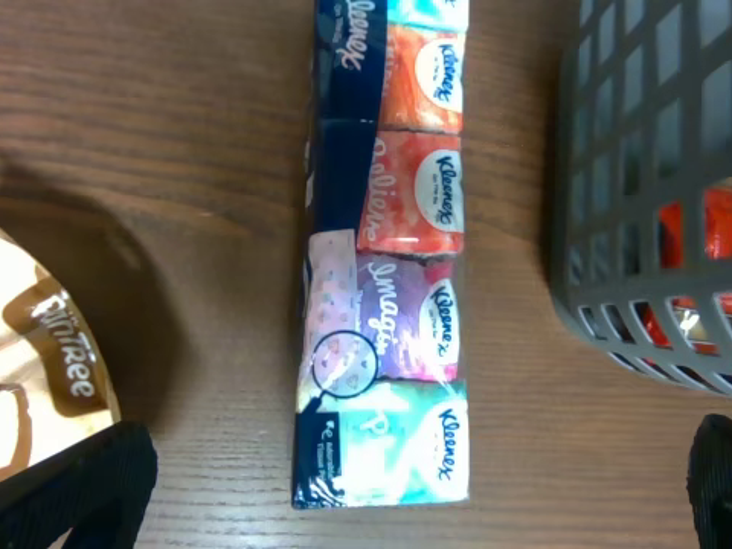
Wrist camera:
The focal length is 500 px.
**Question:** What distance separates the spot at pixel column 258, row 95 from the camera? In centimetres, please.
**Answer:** 27.2

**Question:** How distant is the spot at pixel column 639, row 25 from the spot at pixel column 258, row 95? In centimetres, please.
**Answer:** 18.6

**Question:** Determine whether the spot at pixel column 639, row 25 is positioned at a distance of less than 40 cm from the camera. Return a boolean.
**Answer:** true

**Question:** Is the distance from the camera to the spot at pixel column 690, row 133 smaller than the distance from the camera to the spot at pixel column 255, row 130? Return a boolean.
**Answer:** true

